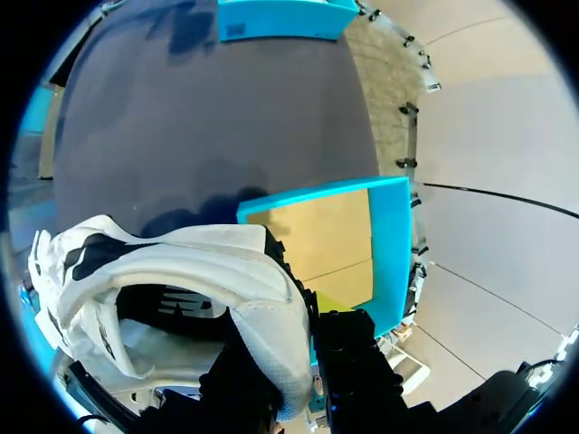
Depth reading at point [238, 201]?
[A] 18.2cm
[B] 25.9cm
[C] 36.9cm
[D] 52.5cm
C
In terms of depth, which comes first from the camera: point [425, 207] or point [222, 109]?
[A] point [425, 207]
[B] point [222, 109]
B
How far do you reckon point [447, 165] is from point [222, 109]?
[A] 139.6cm
[B] 305.5cm
A
Which object lies further away from the lens, point [301, 205] or point [447, 165]?
[A] point [301, 205]
[B] point [447, 165]
B
Measure the straight-line distance from point [376, 335] to point [238, 201].
[A] 45.3cm
[B] 22.5cm
A
In this photo, does point [376, 335] lie less than 85cm from the point the shot was taken from?
[A] No
[B] Yes
B
Camera-to-point [364, 122] range?
[A] 75.7cm
[B] 41.0cm
B
